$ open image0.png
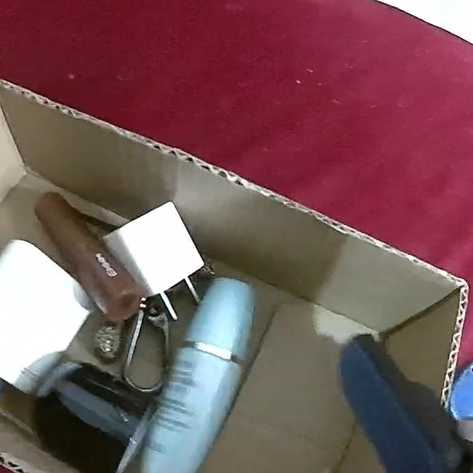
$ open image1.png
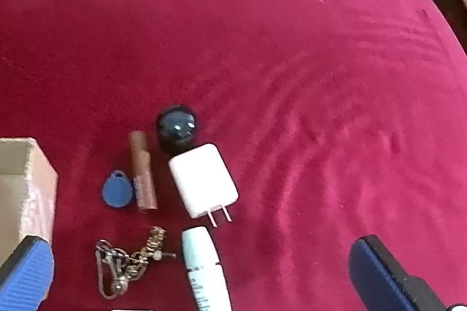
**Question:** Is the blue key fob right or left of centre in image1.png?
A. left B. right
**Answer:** A.

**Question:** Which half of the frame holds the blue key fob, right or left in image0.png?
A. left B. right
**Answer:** B.

